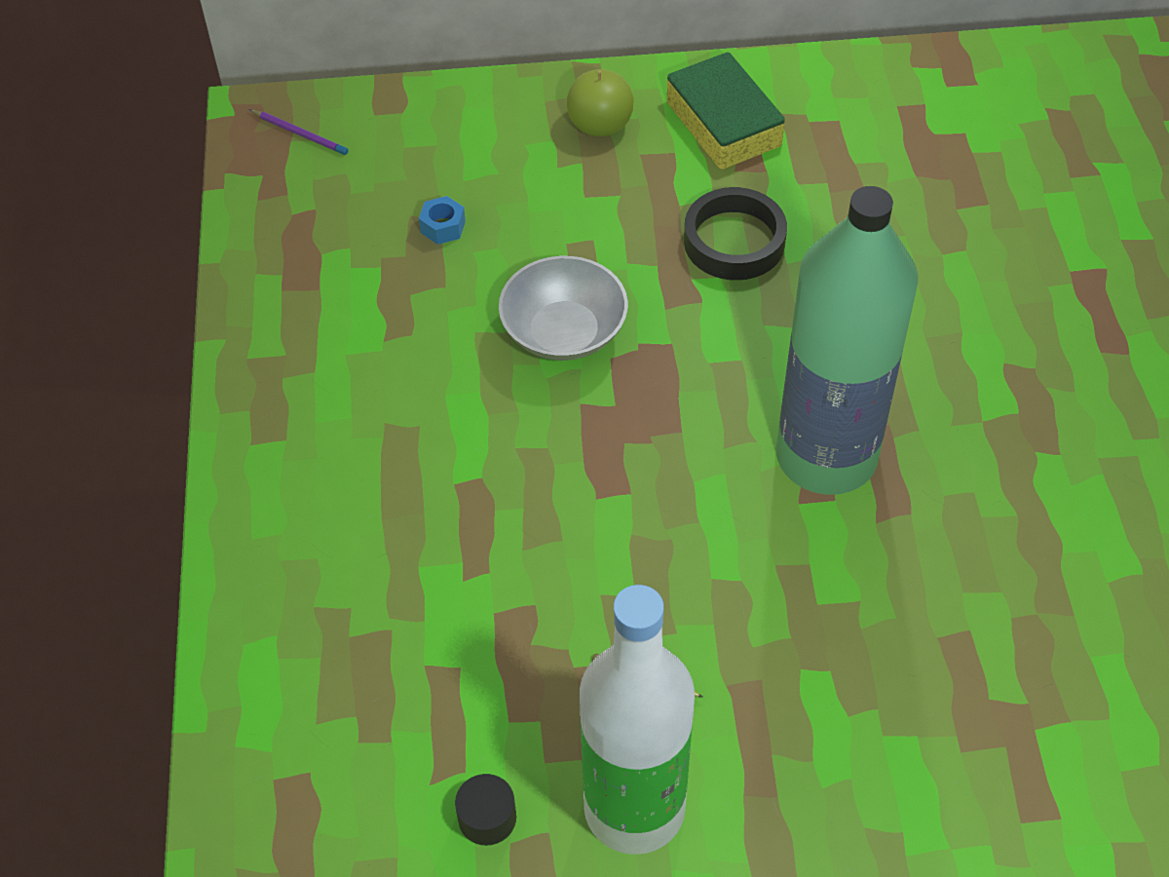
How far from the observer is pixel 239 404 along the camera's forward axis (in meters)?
1.49

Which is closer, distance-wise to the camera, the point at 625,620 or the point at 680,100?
the point at 625,620

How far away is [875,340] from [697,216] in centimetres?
37.3

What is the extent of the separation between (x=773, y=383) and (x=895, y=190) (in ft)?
0.88

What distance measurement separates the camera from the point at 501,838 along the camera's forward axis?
1.24 m

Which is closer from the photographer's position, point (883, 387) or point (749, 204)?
point (883, 387)

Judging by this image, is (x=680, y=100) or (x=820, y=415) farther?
(x=680, y=100)

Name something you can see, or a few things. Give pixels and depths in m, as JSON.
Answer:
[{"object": "cap", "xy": [485, 809], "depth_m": 1.229}, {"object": "nut", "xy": [442, 211], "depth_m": 1.603}]

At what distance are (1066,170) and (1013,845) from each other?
2.307 ft

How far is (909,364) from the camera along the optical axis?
1498 millimetres

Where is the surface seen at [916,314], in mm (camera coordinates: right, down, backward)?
(303, -113, -1532)

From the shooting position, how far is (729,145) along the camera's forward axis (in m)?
1.62

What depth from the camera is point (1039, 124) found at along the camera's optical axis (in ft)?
5.48

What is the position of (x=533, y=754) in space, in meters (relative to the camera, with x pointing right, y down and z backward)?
(-0.039, 0.242, -1.286)

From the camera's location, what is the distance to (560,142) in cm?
166.6

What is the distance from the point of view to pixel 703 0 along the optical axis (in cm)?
184.0

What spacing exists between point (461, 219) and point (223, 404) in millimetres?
288

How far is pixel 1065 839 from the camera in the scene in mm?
1240
